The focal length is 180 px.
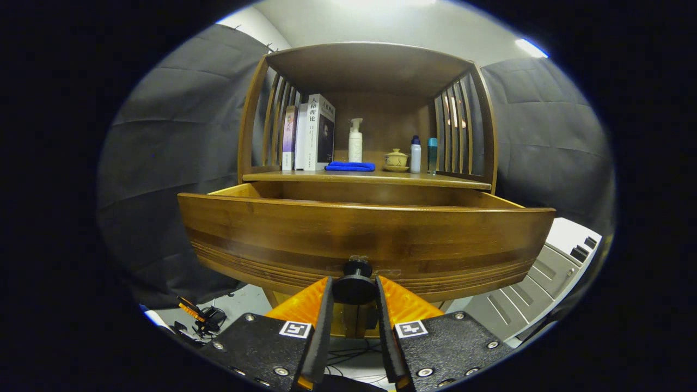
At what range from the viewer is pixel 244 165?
324 millimetres

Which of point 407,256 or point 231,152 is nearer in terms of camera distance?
point 407,256

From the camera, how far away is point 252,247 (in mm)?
152

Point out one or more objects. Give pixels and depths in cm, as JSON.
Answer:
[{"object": "wooden drawer", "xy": [365, 240], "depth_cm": 14.1}, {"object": "white pump bottle", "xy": [355, 141], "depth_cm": 54.8}, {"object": "folded blue cloth", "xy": [350, 167], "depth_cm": 49.6}, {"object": "lidded tea bowl", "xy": [396, 159], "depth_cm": 52.1}]

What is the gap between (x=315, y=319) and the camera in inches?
3.08

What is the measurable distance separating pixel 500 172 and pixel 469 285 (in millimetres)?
1148

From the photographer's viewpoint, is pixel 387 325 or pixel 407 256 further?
pixel 407 256

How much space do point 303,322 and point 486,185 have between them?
392 millimetres

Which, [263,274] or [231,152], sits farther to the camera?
[231,152]

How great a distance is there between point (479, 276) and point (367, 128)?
0.639m

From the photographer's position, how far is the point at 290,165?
0.497m

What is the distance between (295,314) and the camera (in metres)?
0.081

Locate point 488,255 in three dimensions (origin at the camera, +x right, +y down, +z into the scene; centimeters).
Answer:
(14.5, 6.3, 14.0)

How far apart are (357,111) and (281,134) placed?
1.023 feet

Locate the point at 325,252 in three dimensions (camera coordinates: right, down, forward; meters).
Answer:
(-0.022, 0.049, 0.146)

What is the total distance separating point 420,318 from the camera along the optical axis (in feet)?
0.237

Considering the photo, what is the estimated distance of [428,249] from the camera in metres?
0.140

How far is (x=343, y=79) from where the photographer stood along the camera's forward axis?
457mm
